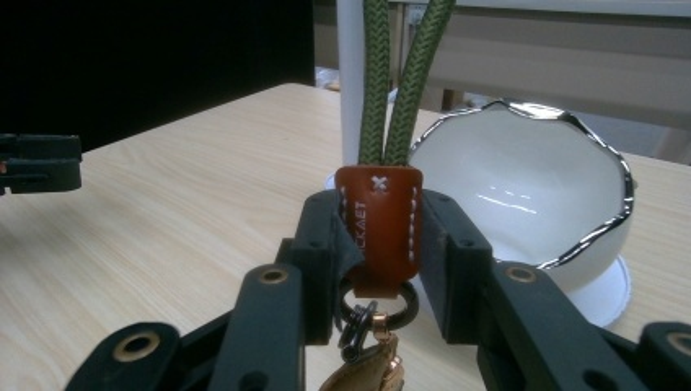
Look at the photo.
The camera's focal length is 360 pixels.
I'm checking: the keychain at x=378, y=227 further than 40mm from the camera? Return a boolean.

True

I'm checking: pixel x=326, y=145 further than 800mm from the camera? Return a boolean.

False

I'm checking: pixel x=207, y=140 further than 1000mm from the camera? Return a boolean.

False

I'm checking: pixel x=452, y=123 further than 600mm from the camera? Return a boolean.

False

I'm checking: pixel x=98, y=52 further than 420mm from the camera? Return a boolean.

True

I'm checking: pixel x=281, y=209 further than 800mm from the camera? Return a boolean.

False

